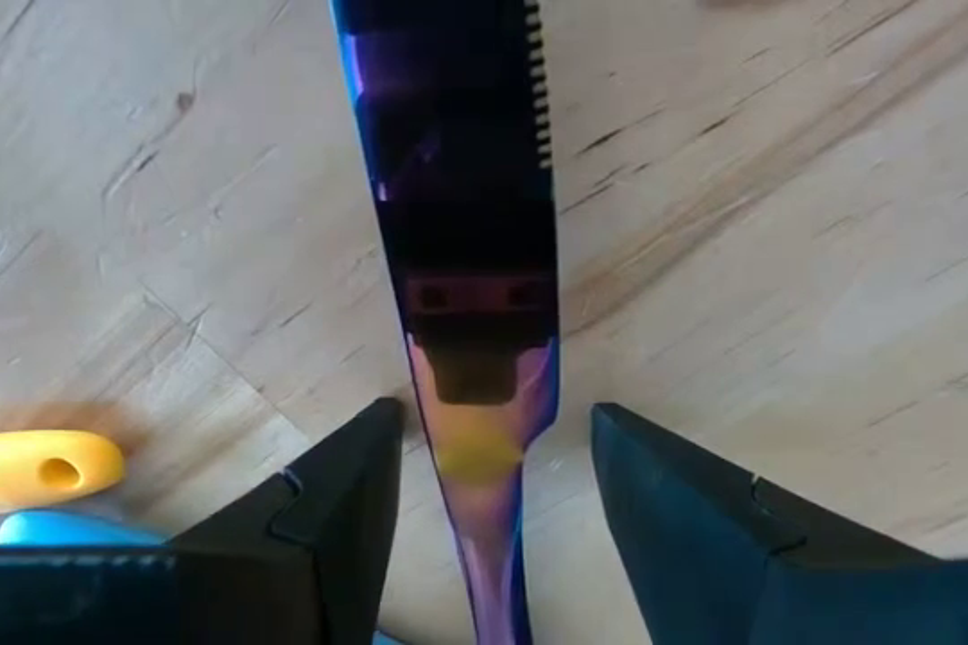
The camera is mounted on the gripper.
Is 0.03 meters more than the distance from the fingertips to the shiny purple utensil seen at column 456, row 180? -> no
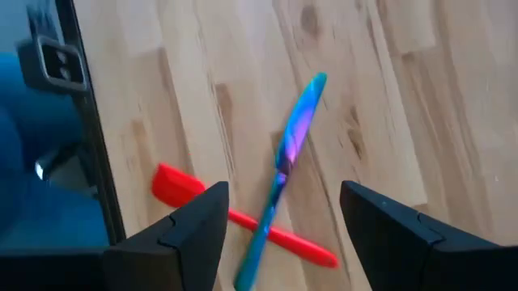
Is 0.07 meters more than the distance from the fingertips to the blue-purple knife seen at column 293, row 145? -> no
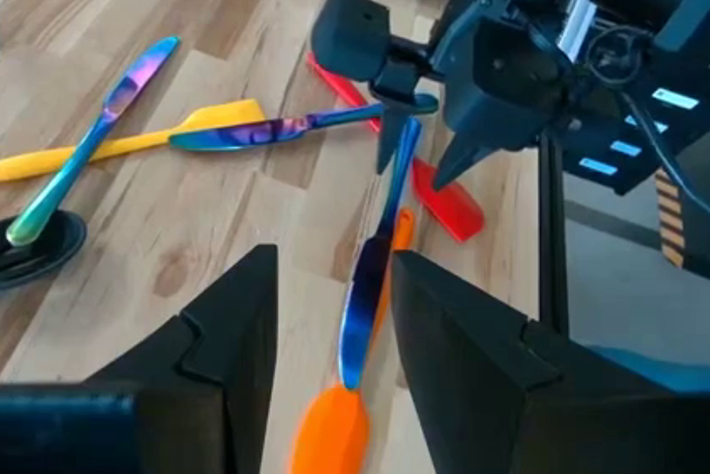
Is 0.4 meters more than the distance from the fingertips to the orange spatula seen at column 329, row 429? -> yes
